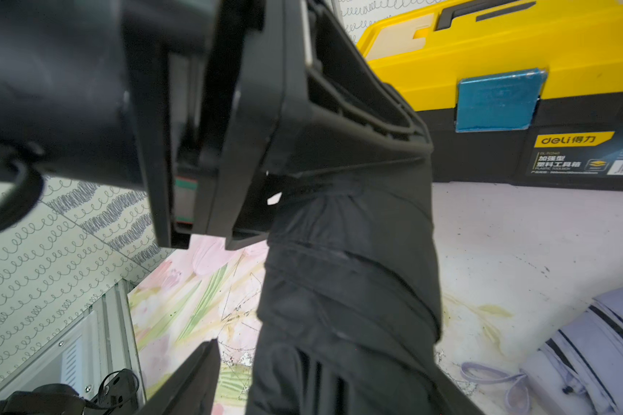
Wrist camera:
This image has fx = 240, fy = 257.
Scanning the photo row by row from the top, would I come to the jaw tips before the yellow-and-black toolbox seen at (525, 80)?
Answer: No.
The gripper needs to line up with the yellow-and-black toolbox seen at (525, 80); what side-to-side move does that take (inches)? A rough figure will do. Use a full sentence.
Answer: The side offset from the fingertips to the yellow-and-black toolbox works out to 8 inches right.
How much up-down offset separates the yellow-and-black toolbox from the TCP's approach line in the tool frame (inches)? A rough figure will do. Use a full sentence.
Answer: The gripper's vertical error to the yellow-and-black toolbox, expressed in its own frame, is 4 inches up.
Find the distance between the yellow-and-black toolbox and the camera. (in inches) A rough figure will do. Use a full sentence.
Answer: The yellow-and-black toolbox has a depth from the camera of 9 inches.
